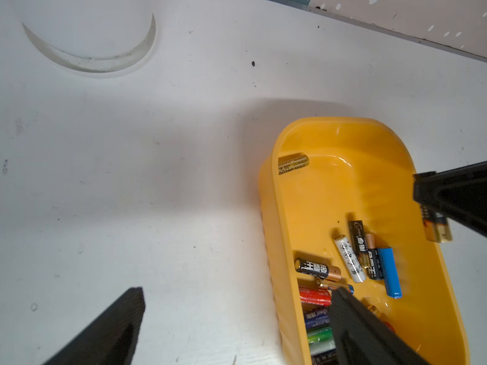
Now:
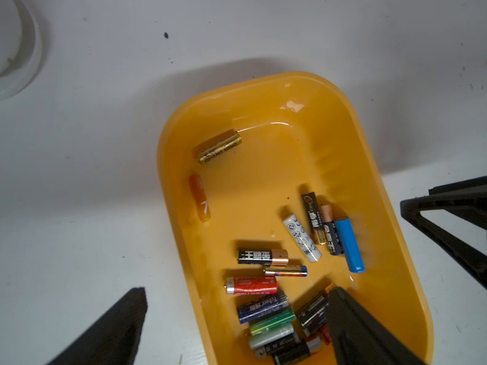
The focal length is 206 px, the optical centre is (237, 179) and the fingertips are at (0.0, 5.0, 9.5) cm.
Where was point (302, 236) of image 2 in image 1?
[352, 257]
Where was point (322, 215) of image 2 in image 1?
[367, 242]
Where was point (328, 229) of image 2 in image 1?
[371, 255]
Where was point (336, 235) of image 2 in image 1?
[378, 261]
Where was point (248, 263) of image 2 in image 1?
[308, 273]
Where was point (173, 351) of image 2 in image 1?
[227, 351]
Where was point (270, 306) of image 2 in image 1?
[324, 317]
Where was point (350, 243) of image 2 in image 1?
[391, 270]
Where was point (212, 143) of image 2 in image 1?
[286, 160]
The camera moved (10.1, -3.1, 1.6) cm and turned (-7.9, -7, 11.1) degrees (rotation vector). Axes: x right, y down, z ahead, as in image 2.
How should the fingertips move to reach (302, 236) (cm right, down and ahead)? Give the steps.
Same point in image 1: (352, 257)
Lens distortion: small
Corrected for the turn = (352, 257) rotated by (7.9, 7, -11.1) degrees = (394, 204)
Shift in x = 394 - 302 = 92 px
Pixels from centre = 394 - 237 = 157 px
Depth = (focal length * move right - pixels from centre * move ahead) / shift = (206 * 10.1 - 157 * 1.6) / 92 = (2080.6 - 251.2) / 92 = 1829.4 / 92 = 19.9 cm
Right of the camera: about 6.3 cm
Down from the camera: about 5.2 cm
Offset = (right, down, depth) - fingertips = (6.3, 5.2, 19.9) - (0.0, 5.0, 9.5) = (6.3, 0.2, 10.4) cm
Between the fingers? no
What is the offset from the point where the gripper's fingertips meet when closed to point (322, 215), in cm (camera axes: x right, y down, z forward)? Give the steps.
Same point in image 1: (367, 242)
Lens distortion: small
Corrected for the turn = (367, 242) rotated by (7.9, 7, -11.1) degrees = (409, 186)
Shift in x = 409 - 322 = 87 px
Pixels from centre = 409 - 237 = 172 px
Depth = (focal length * move right - pixels from centre * move ahead) / shift = (206 * 10.1 - 172 * 1.6) / 87 = (2080.6 - 275.2) / 87 = 1805.4 / 87 = 20.8 cm
Right of the camera: about 8.5 cm
Down from the camera: about 3.4 cm
Offset = (right, down, depth) - fingertips = (8.5, 3.4, 20.8) - (0.0, 5.0, 9.5) = (8.5, -1.6, 11.3) cm
Between the fingers? no
